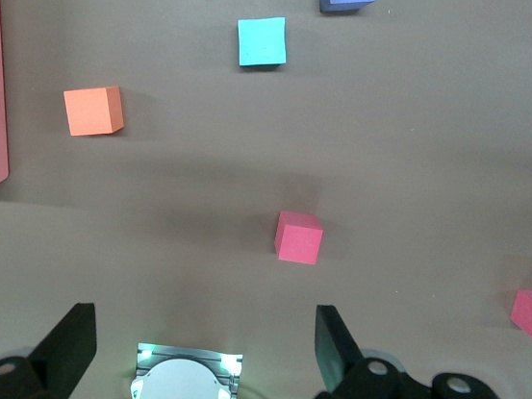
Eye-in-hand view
1. Suppose the wrist-camera picture is spun 180 degrees. Of the block located at (94,110) or the light sky-blue foam cube located at (261,36), which ends up closer to the image's top?
the block
2. If you number the objects in this photo along a horizontal line so that the block located at (94,110) gets a smaller number than the light sky-blue foam cube located at (261,36), do you start counting from the right or left?
left
3. If the photo were rotated 180 degrees, would the light sky-blue foam cube located at (261,36) be to the left or right of the block located at (94,110)?
left
